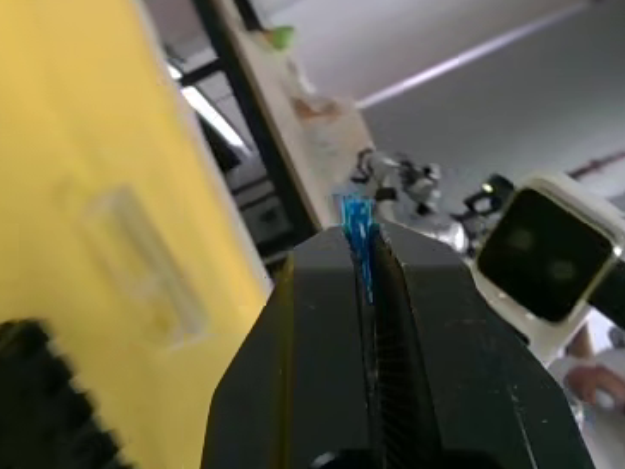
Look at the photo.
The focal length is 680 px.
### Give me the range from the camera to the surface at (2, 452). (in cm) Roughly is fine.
19 cm

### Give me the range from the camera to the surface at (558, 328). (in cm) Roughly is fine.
24 cm

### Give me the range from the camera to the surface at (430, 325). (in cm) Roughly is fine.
7 cm

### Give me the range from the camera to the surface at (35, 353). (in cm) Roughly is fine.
21 cm

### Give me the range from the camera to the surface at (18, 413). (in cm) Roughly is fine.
19 cm

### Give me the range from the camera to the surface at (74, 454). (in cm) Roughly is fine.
21 cm

